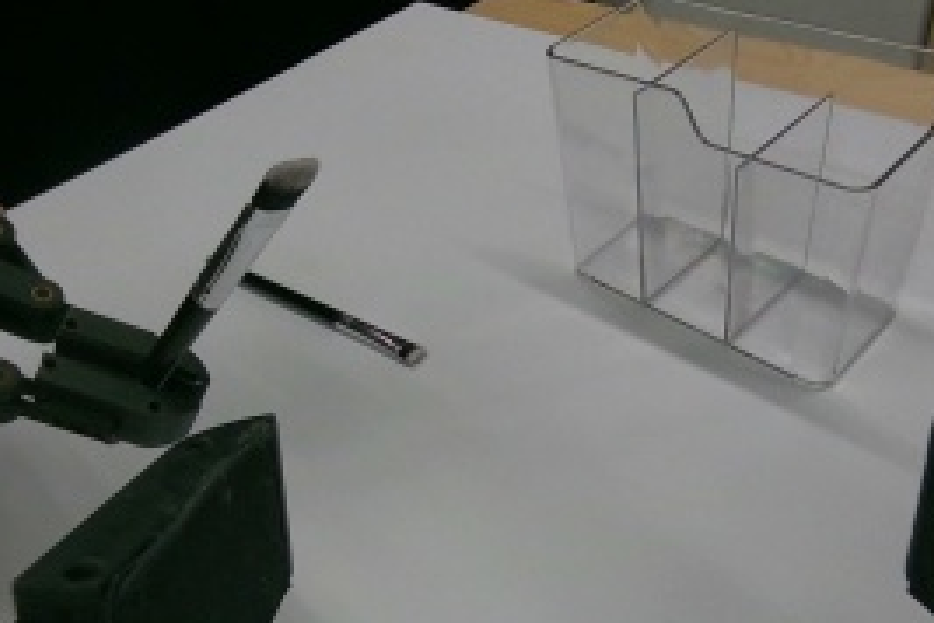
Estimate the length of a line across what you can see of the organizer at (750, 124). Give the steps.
Actual size ≈ 13.3 cm
Edges: (562, 133), (919, 230)
Size in pixels = √((919 − 562)² + (230 − 133)²) = 370 px
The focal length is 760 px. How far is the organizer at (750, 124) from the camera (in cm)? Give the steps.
Distance from the camera = focal length × actual size / size in pixels = 760 × 13.3 / 370 = 27.3 cm
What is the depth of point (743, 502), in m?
0.255
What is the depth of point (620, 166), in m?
0.282
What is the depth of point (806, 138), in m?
0.267
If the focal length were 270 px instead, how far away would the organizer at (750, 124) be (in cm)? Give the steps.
Distance from the camera = focal length × actual size / size in pixels = 270 × 13.3 / 370 = 9.7 cm
